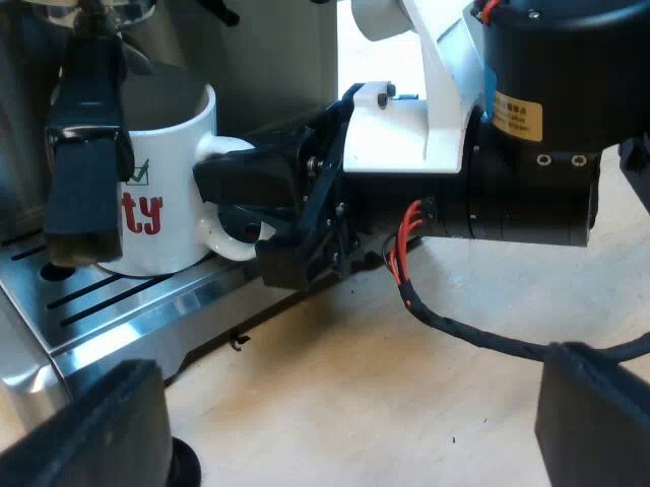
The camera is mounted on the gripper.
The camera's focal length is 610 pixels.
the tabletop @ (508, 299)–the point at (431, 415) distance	12 cm
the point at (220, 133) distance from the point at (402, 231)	23 cm
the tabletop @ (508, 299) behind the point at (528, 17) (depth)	24 cm
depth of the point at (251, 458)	34 cm
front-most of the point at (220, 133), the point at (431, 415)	the point at (431, 415)
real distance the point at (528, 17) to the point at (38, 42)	25 cm
